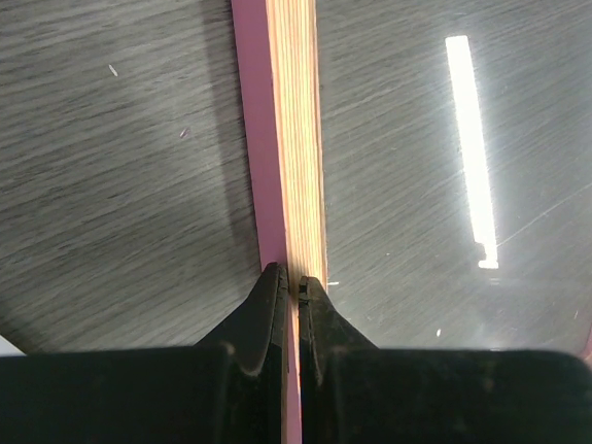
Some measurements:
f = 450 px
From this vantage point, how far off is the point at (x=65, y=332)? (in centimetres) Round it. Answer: 13cm or so.
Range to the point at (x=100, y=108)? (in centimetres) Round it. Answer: About 12cm from the camera.
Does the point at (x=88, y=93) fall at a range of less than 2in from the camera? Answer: No.
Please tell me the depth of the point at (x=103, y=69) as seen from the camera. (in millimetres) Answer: Somewhere near 116mm.
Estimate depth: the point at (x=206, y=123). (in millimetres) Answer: Approximately 135mm.
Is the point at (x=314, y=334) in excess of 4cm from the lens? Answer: Yes.
